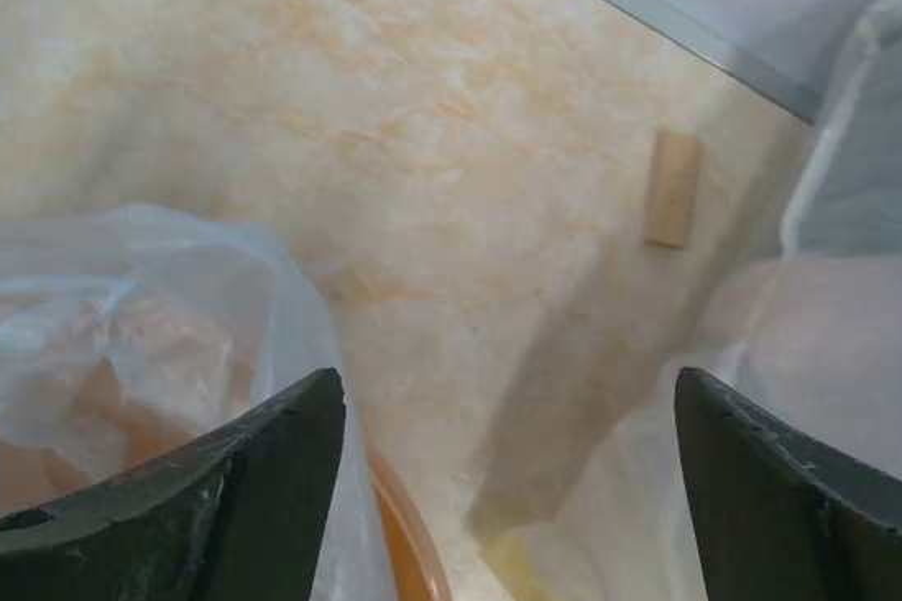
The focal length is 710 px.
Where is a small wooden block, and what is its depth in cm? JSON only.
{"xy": [672, 188], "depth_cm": 47.5}
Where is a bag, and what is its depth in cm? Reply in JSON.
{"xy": [76, 324], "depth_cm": 16.8}
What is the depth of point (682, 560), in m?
0.27
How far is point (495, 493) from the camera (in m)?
0.44
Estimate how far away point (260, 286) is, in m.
0.18
